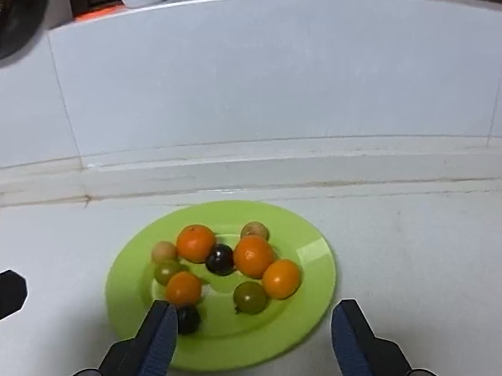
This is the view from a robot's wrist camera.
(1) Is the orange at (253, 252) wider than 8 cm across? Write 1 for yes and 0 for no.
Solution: 0
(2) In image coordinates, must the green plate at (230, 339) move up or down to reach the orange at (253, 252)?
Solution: Up.
